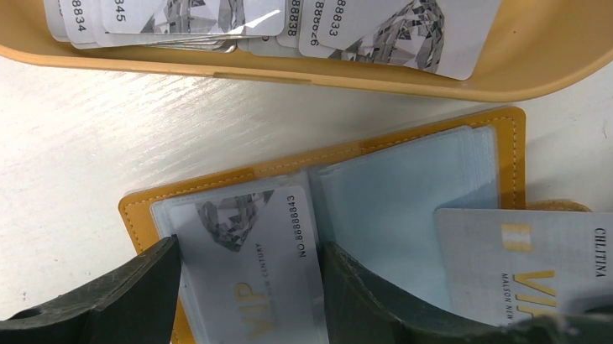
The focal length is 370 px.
If x were measured rightward from the left edge, which of the pale VIP card at <527, 263> and the image centre would have the higher x, the object or the centre?
(A) the object (B) the centre
Answer: A
The pale VIP card at <527, 263> would vanish from the frame earliest under a pan in which direction, left or right?
(A) right (B) left
Answer: B
